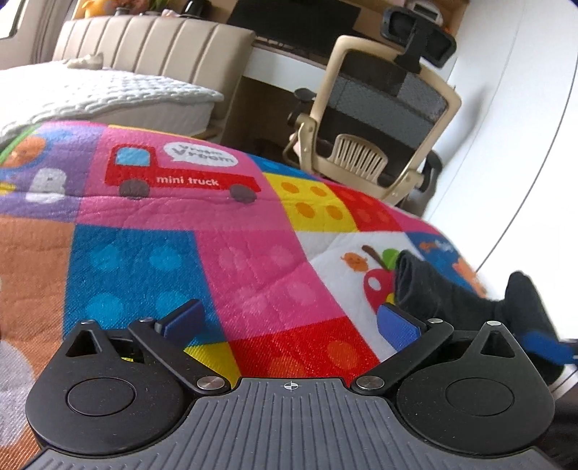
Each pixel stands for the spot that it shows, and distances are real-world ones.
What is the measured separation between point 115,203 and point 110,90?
642 millimetres

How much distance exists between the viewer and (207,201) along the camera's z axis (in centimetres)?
23.2

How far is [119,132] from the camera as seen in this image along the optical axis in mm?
260

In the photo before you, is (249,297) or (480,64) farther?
(480,64)

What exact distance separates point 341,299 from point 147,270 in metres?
0.145

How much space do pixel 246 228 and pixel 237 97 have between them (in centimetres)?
116.6

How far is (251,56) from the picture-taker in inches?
39.86

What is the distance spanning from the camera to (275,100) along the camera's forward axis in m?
1.452

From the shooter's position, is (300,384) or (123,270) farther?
(123,270)

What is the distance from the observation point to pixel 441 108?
715mm

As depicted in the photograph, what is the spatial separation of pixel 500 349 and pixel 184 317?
0.433 feet

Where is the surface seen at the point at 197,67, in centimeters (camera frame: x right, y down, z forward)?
(-40.5, -75.9, 98.8)

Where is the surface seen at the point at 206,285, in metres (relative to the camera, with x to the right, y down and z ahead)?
(-0.053, 0.031, 0.170)

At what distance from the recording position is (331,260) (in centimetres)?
24.9

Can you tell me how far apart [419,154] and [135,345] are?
3.244ft

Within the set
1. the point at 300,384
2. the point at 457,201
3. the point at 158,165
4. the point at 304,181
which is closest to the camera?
the point at 300,384

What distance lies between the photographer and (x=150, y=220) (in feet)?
0.621

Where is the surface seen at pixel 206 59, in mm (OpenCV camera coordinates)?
(-358, -781, 970)

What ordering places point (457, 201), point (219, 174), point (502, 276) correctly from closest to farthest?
point (219, 174) < point (502, 276) < point (457, 201)

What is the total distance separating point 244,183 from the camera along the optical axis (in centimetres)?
27.5

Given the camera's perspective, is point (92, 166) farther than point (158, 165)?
No

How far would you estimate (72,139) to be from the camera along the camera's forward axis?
0.686 ft

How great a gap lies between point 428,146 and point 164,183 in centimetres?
89.5
